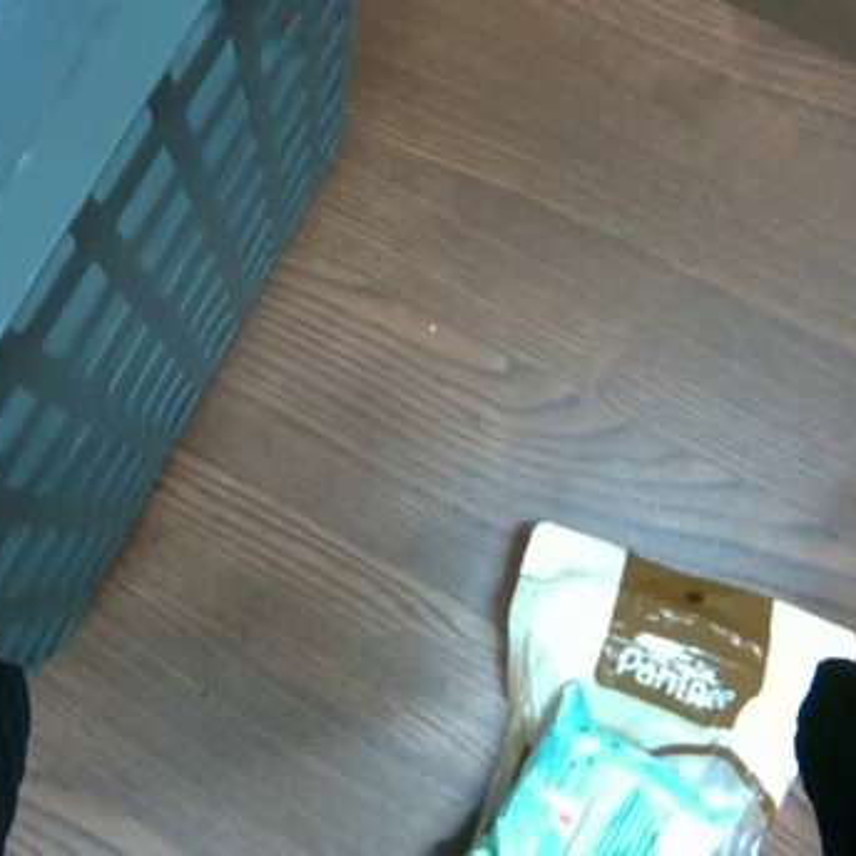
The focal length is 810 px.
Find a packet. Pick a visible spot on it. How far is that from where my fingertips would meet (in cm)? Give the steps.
Where the fingertips would meet: pixel (394, 696), depth ≈ 9.5 cm
Packet: pixel (663, 660), depth ≈ 35.0 cm
Forward = object depth - fingertip depth = 35.0 - 9.5 = 25.5 cm
Right of the fingertips ≈ 11.4 cm
Down from the fingertips ≈ 7.5 cm
Straight-line distance = sqrt(forward^2 + right^2 + down^2) = sqrt(25.5^2 + 11.4^2 + 7.5^2) = 28.9 cm
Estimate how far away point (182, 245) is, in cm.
24.6
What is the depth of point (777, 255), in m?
0.437
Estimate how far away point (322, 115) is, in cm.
33.7
